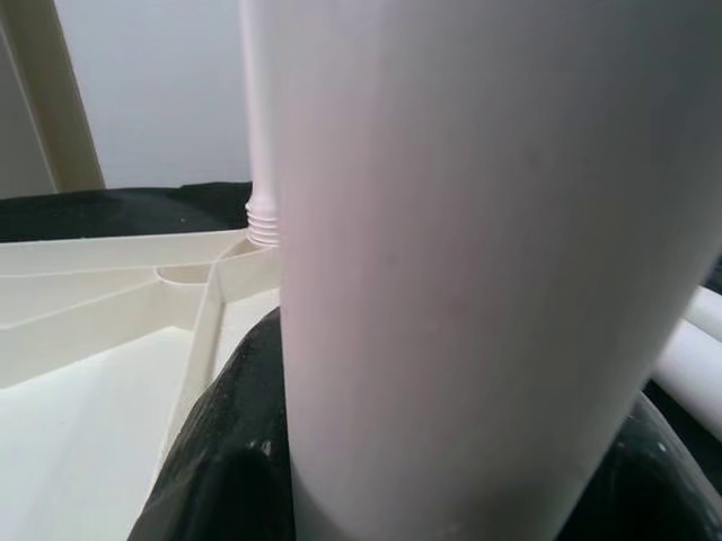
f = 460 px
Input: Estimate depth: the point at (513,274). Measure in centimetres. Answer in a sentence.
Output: In this image, the depth of the point at (513,274) is roughly 4.7 cm.
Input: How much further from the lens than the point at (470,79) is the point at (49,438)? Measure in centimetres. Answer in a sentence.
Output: From the camera, the point at (49,438) is more distant than the point at (470,79) by 17.0 cm.
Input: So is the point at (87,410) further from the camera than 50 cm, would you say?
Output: no
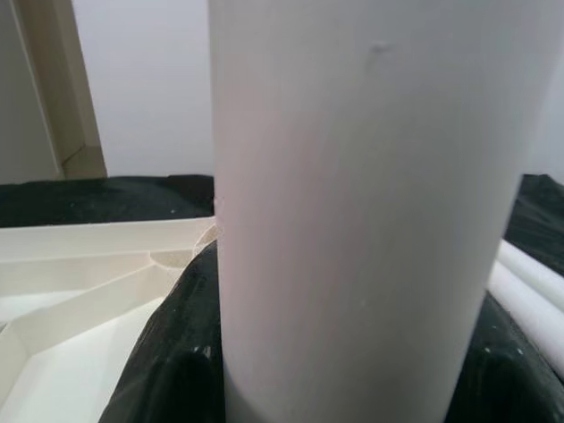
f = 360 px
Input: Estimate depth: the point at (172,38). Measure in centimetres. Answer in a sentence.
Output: In this image, the depth of the point at (172,38) is roughly 40.5 cm.
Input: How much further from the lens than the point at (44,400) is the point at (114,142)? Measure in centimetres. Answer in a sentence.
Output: From the camera, the point at (114,142) is more distant than the point at (44,400) by 22.4 cm.
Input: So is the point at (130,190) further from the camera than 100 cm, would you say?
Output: no
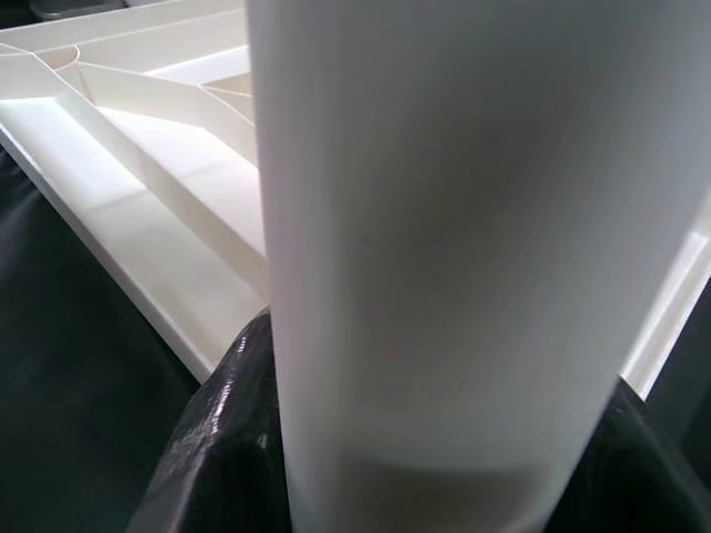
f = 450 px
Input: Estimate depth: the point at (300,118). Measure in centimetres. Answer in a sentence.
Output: In this image, the depth of the point at (300,118) is roughly 5.3 cm.
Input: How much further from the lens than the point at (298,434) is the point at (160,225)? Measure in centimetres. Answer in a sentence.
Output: From the camera, the point at (160,225) is more distant than the point at (298,434) by 13.6 cm.
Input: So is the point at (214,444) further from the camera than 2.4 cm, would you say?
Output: yes
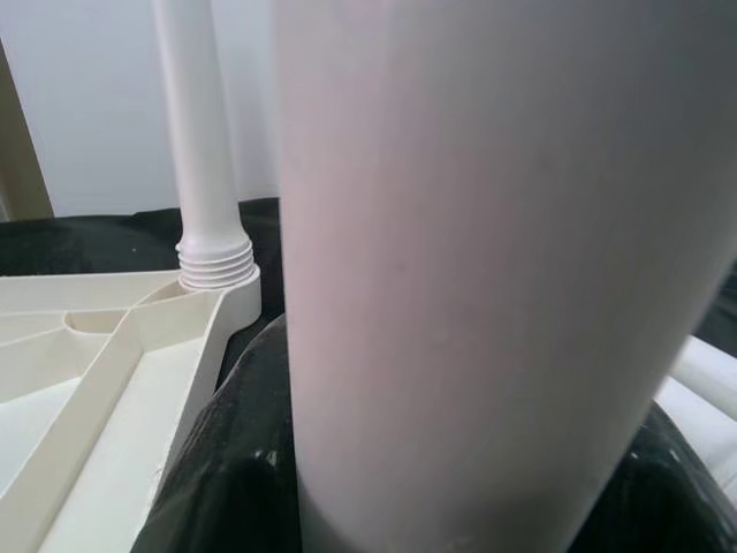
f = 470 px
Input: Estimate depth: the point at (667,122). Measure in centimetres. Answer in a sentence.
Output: In this image, the depth of the point at (667,122) is roughly 4.1 cm.
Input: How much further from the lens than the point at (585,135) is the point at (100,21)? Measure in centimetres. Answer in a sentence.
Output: From the camera, the point at (100,21) is more distant than the point at (585,135) by 39.1 cm.
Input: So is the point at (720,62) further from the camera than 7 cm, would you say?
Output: no
